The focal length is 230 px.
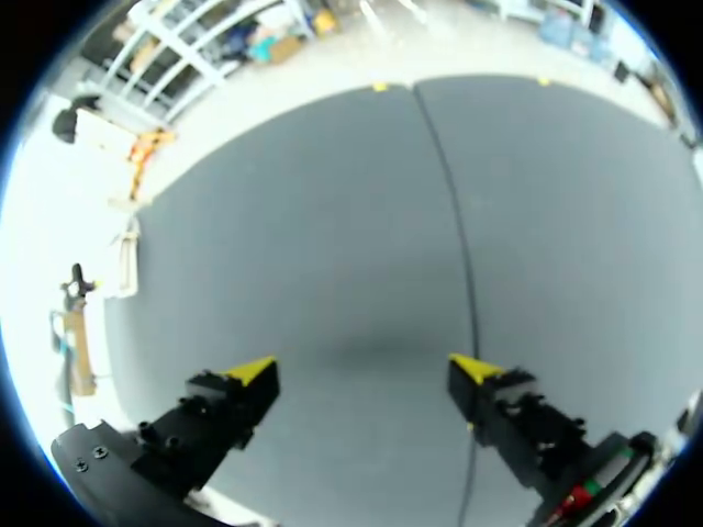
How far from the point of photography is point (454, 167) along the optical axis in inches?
8.20

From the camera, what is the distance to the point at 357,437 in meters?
0.20

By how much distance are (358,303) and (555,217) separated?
223 millimetres

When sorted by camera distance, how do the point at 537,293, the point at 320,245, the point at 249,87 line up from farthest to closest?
the point at 249,87, the point at 320,245, the point at 537,293

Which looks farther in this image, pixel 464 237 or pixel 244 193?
pixel 244 193

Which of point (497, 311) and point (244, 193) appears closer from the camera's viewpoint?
point (497, 311)

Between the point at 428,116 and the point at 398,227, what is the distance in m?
0.15

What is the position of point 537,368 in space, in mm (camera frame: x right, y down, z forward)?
(169, 91, 164)

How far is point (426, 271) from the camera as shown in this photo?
205 mm

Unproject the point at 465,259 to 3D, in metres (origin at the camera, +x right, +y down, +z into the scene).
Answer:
(0.093, -0.012, 0.197)

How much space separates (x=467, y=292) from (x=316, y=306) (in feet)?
0.47

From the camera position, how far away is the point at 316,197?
24.4 centimetres

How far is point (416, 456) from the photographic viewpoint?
18.2cm

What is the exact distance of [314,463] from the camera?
0.680 ft

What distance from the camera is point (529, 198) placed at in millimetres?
184

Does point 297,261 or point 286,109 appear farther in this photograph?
point 286,109

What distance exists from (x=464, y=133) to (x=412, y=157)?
0.07m

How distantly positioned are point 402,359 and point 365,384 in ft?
0.15

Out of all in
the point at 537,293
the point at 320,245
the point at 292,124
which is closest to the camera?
the point at 537,293

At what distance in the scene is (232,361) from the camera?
0.25 meters

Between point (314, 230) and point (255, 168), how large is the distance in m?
0.14

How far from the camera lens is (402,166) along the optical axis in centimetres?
22.3

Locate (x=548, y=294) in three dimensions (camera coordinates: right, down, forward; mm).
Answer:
(178, 21, 170)
